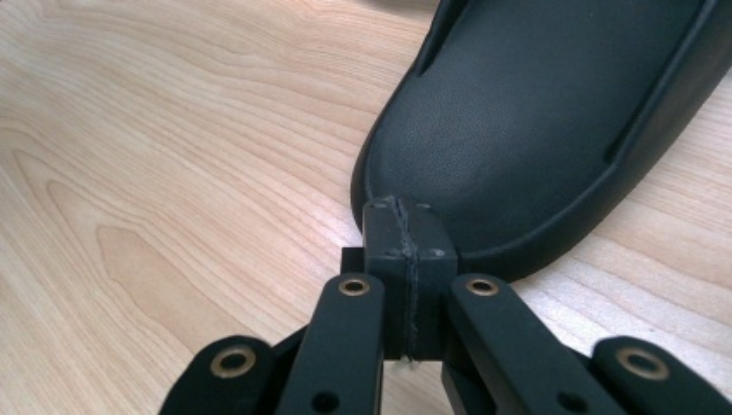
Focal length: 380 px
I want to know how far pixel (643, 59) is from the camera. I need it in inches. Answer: The camera is 4.2 inches from pixel (643, 59).
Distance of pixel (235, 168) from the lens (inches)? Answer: Roughly 7.5 inches from the viewpoint.
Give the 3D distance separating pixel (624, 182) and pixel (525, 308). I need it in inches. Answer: Roughly 2.3 inches in a straight line.
